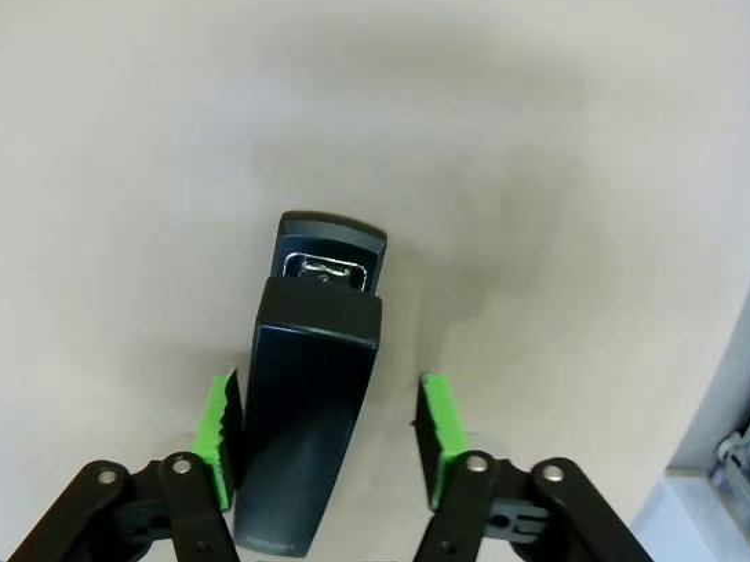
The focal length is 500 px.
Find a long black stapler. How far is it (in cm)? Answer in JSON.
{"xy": [313, 358], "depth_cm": 10.1}
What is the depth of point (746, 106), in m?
0.130
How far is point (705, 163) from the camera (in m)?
0.138
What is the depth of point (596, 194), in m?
0.145
